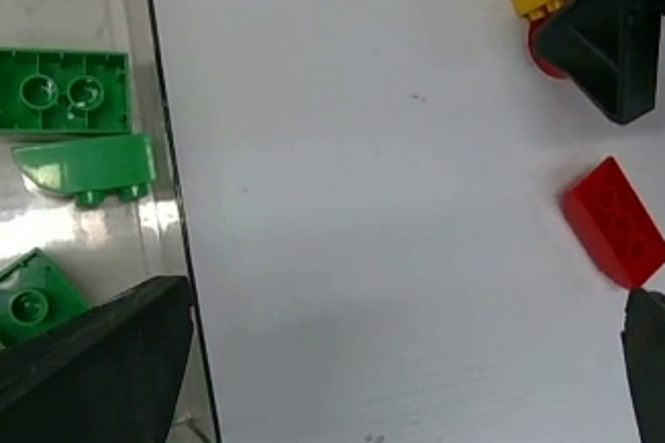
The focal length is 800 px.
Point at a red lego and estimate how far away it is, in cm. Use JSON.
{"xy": [604, 211], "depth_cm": 40.2}
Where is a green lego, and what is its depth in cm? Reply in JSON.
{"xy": [52, 92], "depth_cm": 30.1}
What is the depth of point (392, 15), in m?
0.383
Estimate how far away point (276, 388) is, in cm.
34.8
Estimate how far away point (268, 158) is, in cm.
35.3
